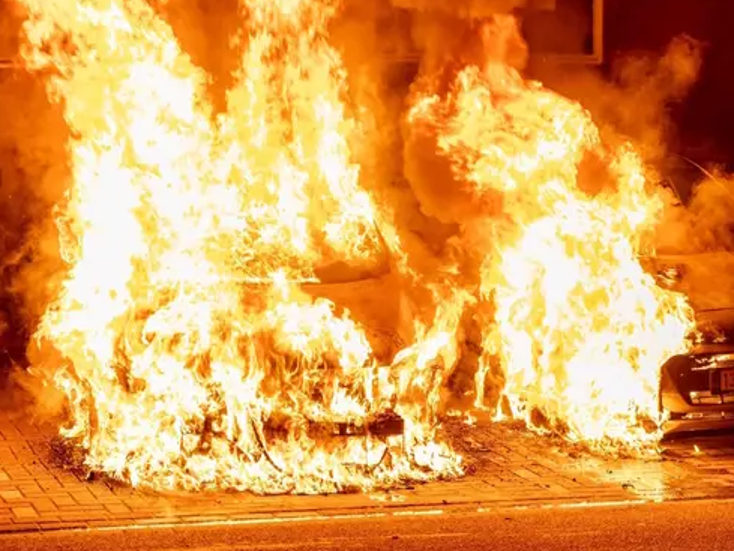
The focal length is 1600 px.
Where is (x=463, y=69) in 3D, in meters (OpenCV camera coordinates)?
(0.68, -1.45, 11.26)

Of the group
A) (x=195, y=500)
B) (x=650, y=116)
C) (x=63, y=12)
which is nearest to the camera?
(x=195, y=500)

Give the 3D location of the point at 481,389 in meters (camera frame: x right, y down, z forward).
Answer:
(0.74, 0.74, 10.36)

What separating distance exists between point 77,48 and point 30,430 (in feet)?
9.32

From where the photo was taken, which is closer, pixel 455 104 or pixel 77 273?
pixel 77 273

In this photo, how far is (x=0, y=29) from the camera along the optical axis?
14758mm

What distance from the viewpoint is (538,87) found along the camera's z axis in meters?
10.8

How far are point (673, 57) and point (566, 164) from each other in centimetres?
681

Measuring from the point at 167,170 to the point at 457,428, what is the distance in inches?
94.5

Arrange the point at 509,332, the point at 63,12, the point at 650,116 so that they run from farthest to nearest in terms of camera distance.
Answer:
the point at 650,116 → the point at 63,12 → the point at 509,332

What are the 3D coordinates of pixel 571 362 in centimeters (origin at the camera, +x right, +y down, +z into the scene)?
(118, 50, 919)

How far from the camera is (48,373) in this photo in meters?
9.24

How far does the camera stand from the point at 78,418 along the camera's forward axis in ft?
29.9

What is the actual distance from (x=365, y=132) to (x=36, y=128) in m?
3.03

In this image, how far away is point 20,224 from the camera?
48.1ft

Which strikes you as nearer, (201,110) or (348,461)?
(348,461)

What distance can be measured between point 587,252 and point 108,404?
9.96ft

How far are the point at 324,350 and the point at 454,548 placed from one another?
4.74 ft

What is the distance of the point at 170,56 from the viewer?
1066 centimetres

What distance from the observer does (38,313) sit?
1401 centimetres

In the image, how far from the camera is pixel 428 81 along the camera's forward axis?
1311 cm

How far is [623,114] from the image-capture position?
16076 millimetres
